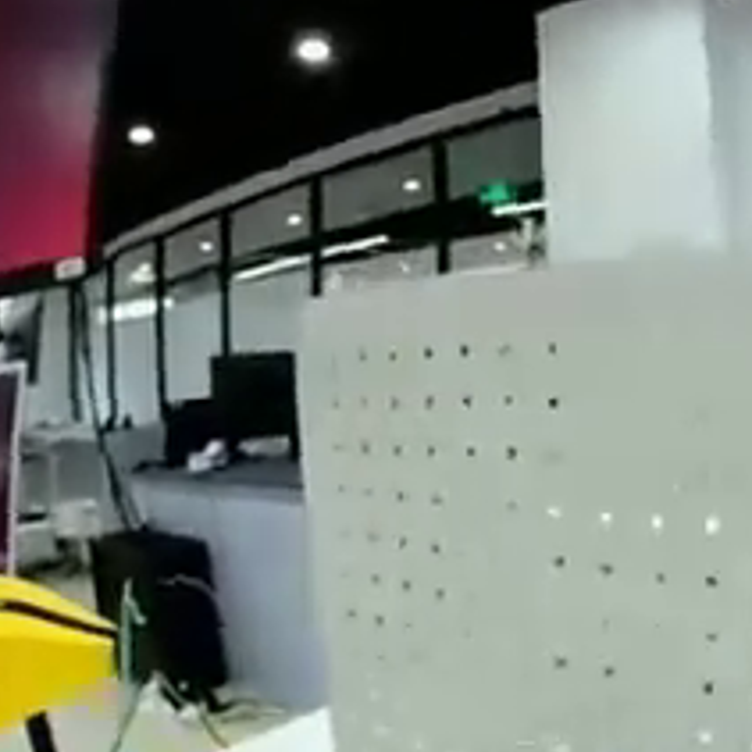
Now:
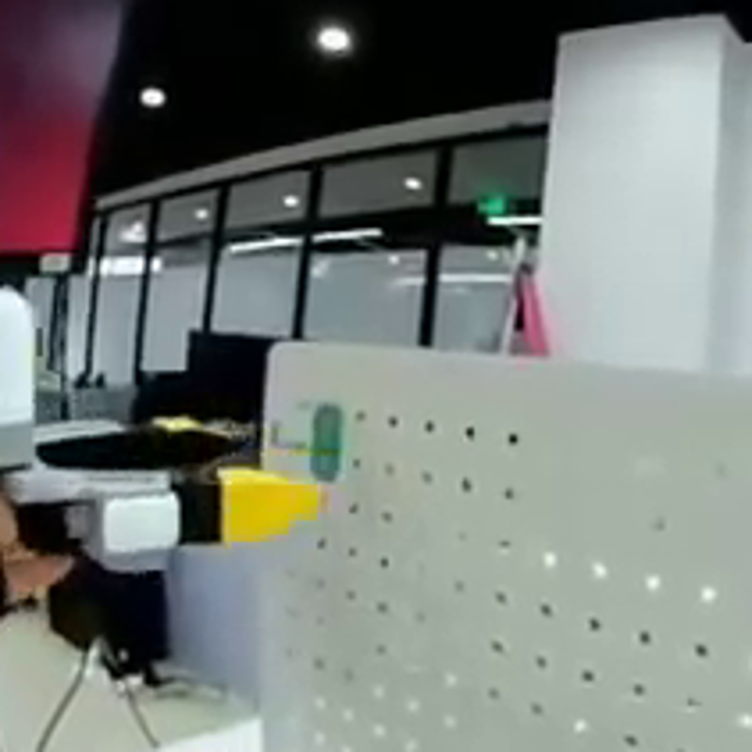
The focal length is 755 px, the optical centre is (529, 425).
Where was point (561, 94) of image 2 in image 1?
[546, 72]
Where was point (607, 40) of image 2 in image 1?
[586, 12]
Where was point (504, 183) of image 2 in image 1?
[502, 171]
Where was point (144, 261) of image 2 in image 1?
[156, 301]
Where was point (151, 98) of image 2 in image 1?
[140, 136]
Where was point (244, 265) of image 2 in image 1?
[255, 290]
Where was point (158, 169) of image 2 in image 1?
[157, 208]
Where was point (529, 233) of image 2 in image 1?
[534, 217]
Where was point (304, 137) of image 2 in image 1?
[298, 153]
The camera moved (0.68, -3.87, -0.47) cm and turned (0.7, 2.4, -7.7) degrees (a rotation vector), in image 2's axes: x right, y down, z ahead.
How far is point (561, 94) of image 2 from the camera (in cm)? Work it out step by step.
Same point in image 1: (546, 72)
Lens distortion: too large to triangulate
Depth by eye: about 283.8 cm
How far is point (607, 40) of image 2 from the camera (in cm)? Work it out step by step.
Same point in image 1: (586, 12)
Lens distortion: too large to triangulate
Depth by eye: about 272.7 cm
